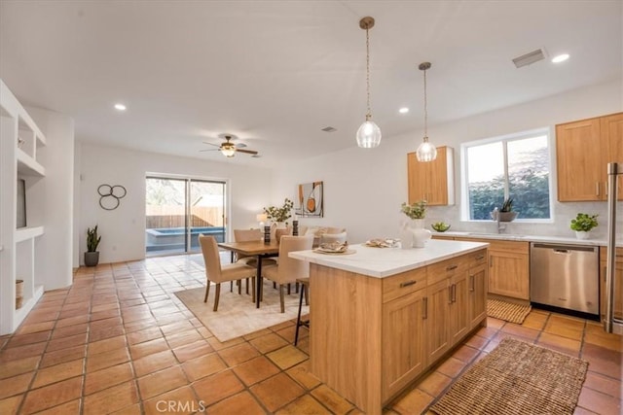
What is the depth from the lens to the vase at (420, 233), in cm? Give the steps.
Opposite edges: (420, 218), (420, 247)
Physical size across the view ≈ 26.6 cm
Size in pixels = 247 - 218 = 29 px
Focal length ≈ 260 px
Distance = focal length × physical size / size in pixels = 260 × 26.6 / 29 = 238.5 cm
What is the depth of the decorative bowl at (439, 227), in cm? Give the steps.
Opposite edges: (431, 226), (450, 226)
Physical size across the view ≈ 32.8 cm
Size in pixels = 450 - 431 = 19 px
Distance = focal length × physical size / size in pixels = 260 × 32.8 / 19 = 448.8 cm
